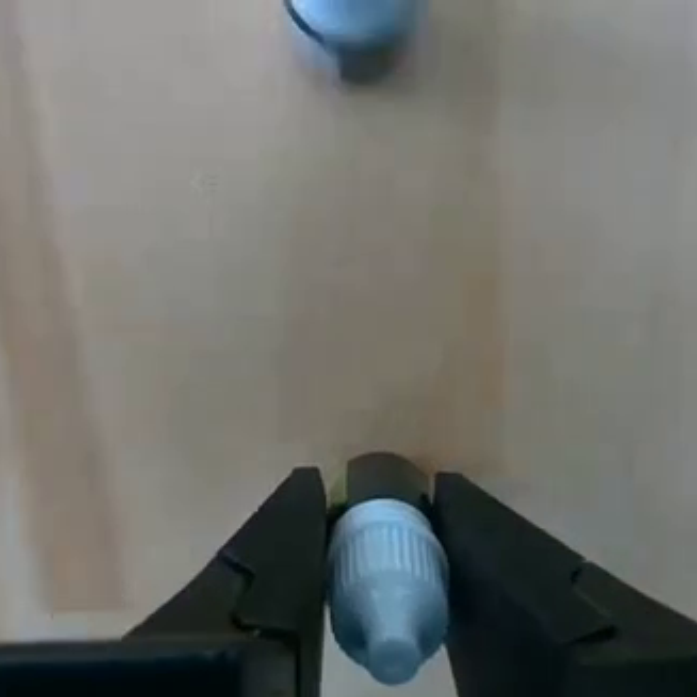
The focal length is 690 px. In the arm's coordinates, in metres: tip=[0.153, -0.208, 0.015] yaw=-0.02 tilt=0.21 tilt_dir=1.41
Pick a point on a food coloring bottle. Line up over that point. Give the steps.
Food coloring bottle: pixel (386, 580)
Where the gripper would land: (395, 511)
Error right in the image ≈ -0.004 m
Error up in the image ≈ 0.000 m
Image right, in the arm's axes = (cos(yaw), sin(yaw)) = (cos(-0.02), sin(-0.02)) = (1.000, -0.020)
Image up, in the arm's axes = (-sin(yaw), cos(yaw)) = (0.020, 1.000)
Move = error right × image right + error up × image up = -0.004 × (1.000, -0.020) + 0.000 × (0.020, 1.000) = (-0.004, 0.000) m
Target = tip + move = (0.153, -0.208) + (-0.004, 0.000) = (0.149, -0.208) m
Distance to move = √((-0.004)² + 0.000²) = 0.004 m
Lined up before the move (within 0.02 m)? 0.004 < 0.02, so yes
